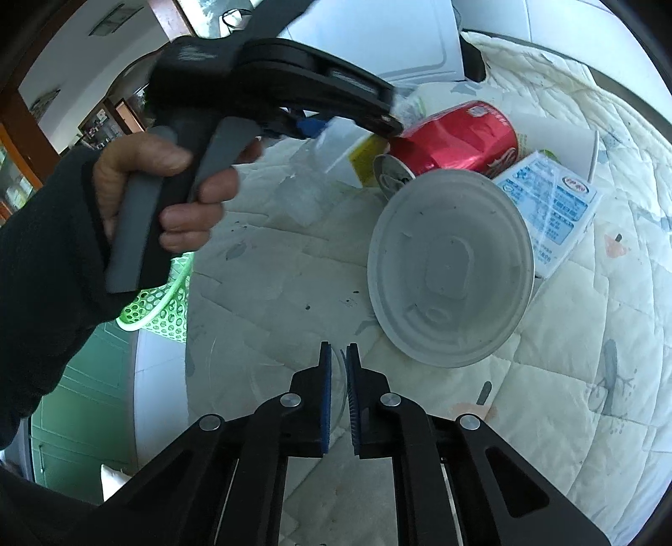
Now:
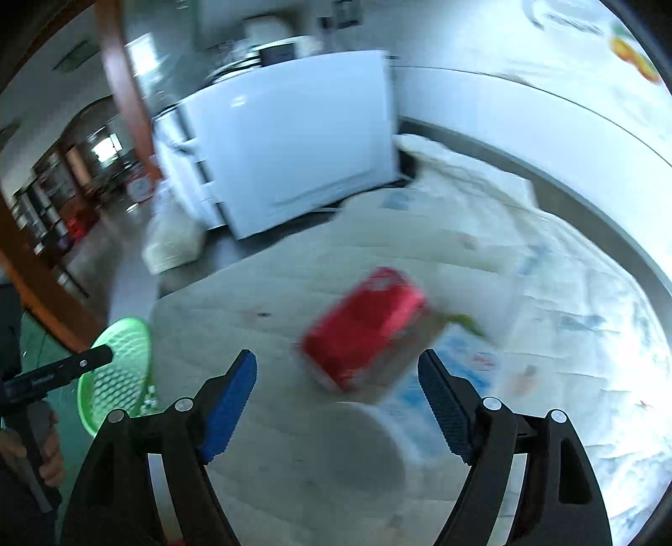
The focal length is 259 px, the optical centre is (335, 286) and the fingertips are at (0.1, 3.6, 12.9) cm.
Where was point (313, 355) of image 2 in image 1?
[401, 158]
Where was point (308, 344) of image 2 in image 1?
[396, 148]
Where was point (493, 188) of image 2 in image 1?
[557, 71]
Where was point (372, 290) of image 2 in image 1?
[468, 114]
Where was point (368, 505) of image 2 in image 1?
[454, 348]
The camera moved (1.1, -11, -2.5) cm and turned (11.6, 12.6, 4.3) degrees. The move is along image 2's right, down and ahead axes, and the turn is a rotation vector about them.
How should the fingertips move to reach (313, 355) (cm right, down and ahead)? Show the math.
Match in image 1: (401, 158)
Lens distortion: too large to triangulate
Depth by eye ≈ 18.9 cm
Right of the camera ≈ -1.7 cm
Down from the camera ≈ 5.2 cm
From the fingertips = (right, down, depth) - fingertips = (-1.7, 5.2, 18.9) - (0.1, 3.6, 12.9) = (-1.8, 1.6, 6.0) cm
Is that point where the fingertips would close? no
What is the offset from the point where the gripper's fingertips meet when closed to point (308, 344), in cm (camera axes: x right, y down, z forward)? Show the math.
Match in image 1: (396, 148)
Lens distortion: too large to triangulate
Depth by eye ≈ 19.7 cm
Right of the camera = (x - centre x) * depth / focal length = (308 - 335) * 19.7 / 259 = -2.1 cm
Down from the camera = (y - centre y) * depth / focal length = (344 - 286) * 19.7 / 259 = 4.4 cm
From the fingertips = (right, down, depth) - fingertips = (-2.1, 4.4, 19.7) - (0.1, 3.6, 12.9) = (-2.2, 0.8, 6.8) cm
Is that point where the fingertips would close? no
